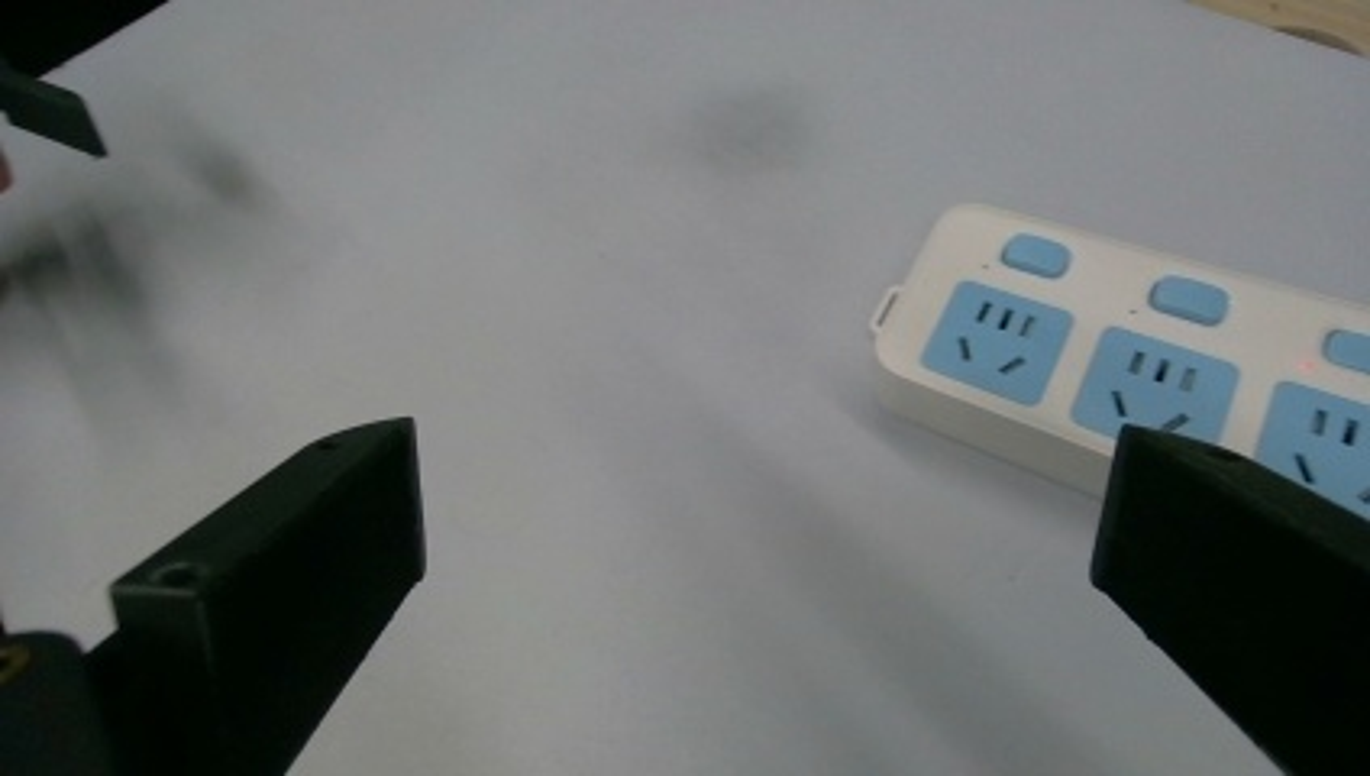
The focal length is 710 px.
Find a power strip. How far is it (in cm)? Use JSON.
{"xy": [1058, 334], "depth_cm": 19.9}
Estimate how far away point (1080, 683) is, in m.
0.18
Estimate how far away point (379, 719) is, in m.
0.22
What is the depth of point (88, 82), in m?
0.44
